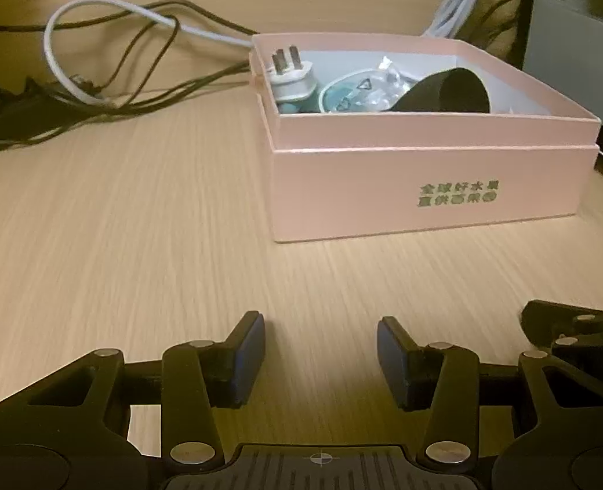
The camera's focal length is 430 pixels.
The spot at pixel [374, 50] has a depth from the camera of 35 centimeters.
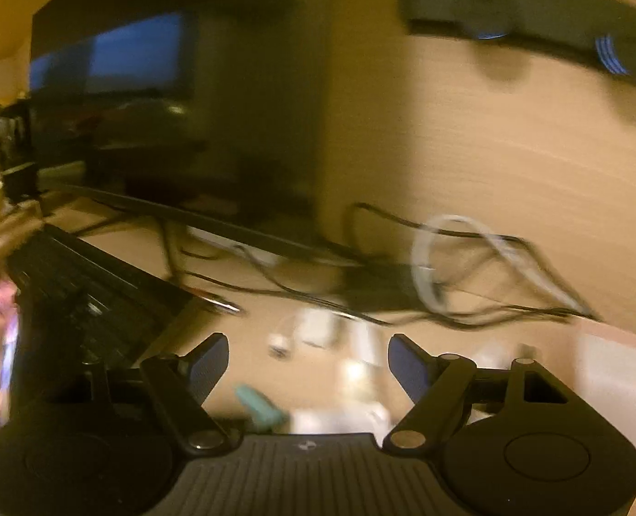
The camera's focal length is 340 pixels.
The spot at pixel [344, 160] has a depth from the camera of 42 centimeters.
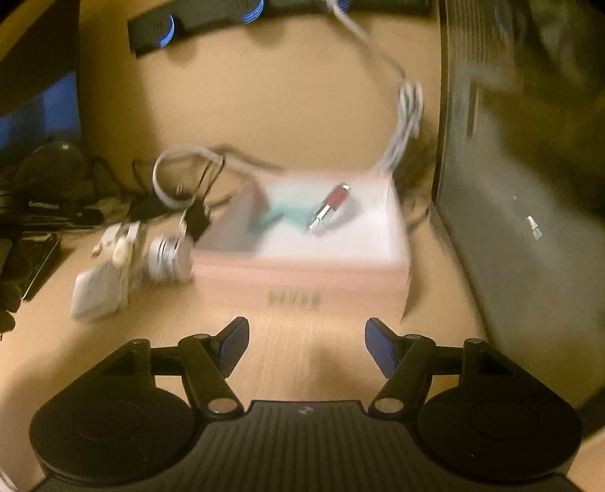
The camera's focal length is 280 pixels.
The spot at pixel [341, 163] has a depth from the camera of 44 centimeters.
